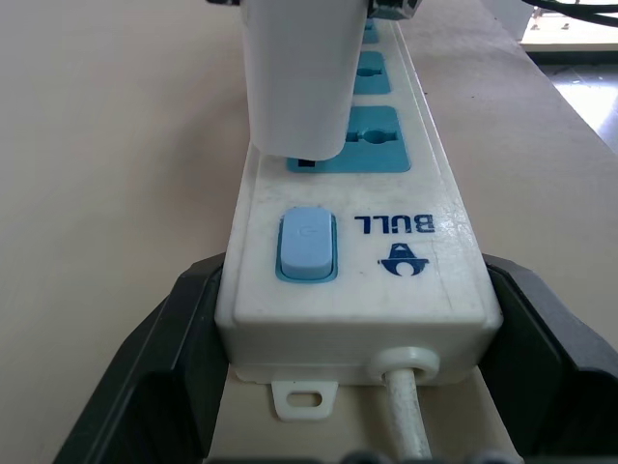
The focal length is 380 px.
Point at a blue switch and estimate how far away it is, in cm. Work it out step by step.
Location: (306, 242)
Endpoints: (278, 244), (334, 244)
Apparent size = 334 - 278 = 56 px
Physical size ≈ 1.2 cm
Distance from the camera = focal length × physical size / apparent size = 380 × 1.2 / 56 = 8.1 cm
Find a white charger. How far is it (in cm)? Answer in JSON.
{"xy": [294, 77], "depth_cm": 7.6}
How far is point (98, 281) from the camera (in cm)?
12.1
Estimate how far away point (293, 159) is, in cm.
10.5
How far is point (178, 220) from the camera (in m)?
0.137
